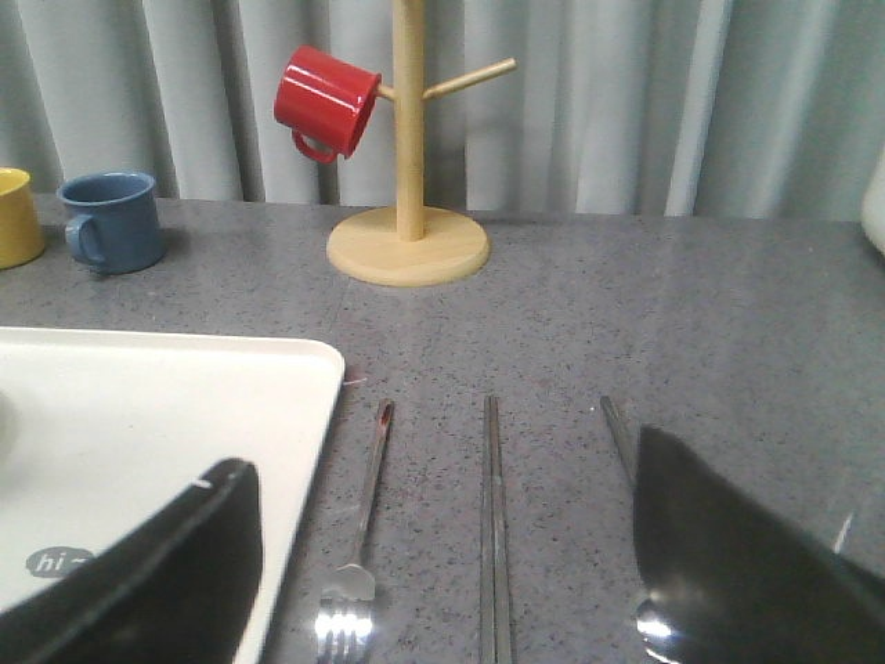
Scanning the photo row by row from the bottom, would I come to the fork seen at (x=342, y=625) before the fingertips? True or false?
True.
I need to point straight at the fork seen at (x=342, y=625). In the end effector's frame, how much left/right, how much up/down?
4.7 cm to the left, 16.5 cm down.
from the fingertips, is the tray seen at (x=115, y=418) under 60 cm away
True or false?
True.
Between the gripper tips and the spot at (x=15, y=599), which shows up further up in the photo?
The gripper tips.
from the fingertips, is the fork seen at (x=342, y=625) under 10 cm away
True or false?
False.
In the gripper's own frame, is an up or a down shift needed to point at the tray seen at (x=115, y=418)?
Down.
